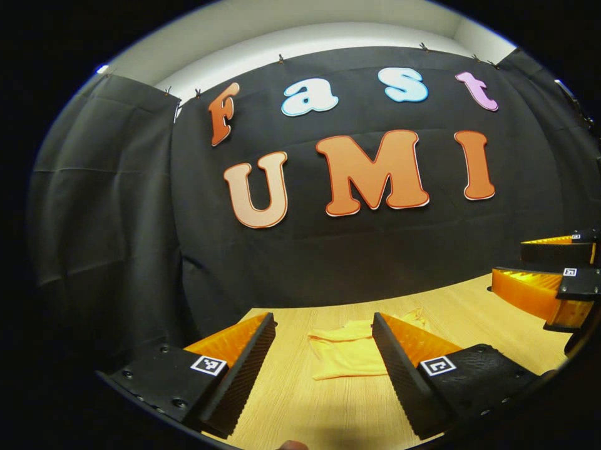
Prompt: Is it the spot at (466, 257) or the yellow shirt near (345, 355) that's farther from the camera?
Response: the spot at (466, 257)

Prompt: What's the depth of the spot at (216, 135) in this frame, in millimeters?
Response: 820 mm

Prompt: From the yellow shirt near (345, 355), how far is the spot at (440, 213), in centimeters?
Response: 61.9 cm

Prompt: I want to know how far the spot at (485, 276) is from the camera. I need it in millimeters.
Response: 546 mm

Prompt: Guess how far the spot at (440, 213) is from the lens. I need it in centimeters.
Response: 59.9 cm

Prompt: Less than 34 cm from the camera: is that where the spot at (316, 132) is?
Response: no

